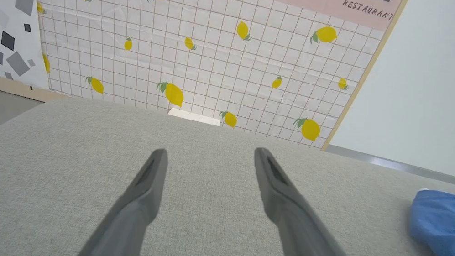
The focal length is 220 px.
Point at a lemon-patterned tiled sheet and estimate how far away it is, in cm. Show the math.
Pixel: (204, 49)
Edge pixels: (40, 18), (355, 85)
Apparent size = sqrt((355 - 40)**2 + (85 - 18)**2) = 322 px
Real size ~ 121.7 cm
Distance from the camera = focal length * real size / apparent size = 220 * 121.7 / 322 = 83.1 cm
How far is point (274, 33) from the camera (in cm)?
76.3
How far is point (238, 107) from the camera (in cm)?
91.3
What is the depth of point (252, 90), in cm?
87.0
